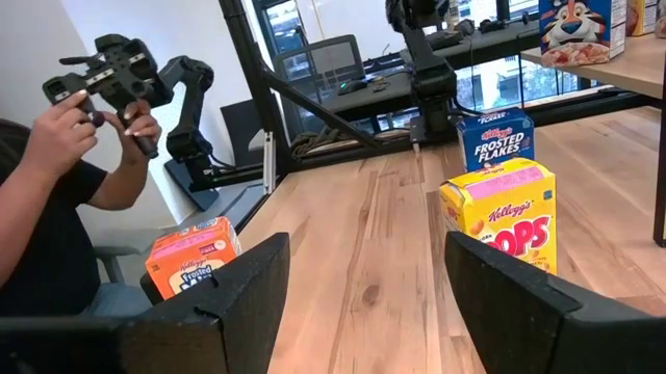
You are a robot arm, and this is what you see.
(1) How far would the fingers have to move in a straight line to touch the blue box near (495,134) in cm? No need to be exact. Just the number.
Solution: 32
